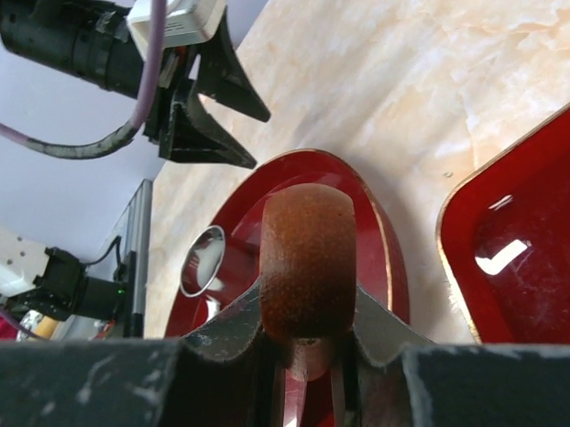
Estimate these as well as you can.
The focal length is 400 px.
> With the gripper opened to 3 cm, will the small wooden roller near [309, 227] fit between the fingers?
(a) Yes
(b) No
(a) Yes
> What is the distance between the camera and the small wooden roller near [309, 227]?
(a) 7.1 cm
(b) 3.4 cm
(a) 7.1 cm
